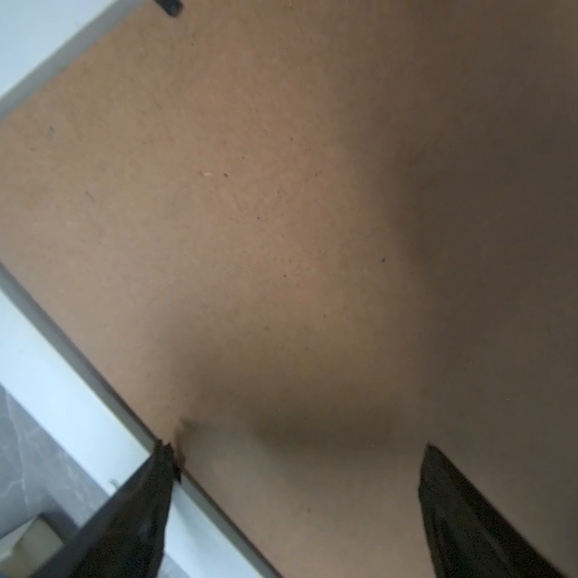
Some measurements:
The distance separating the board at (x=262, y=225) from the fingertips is 6.6 cm.
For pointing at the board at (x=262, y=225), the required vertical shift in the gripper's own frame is up.
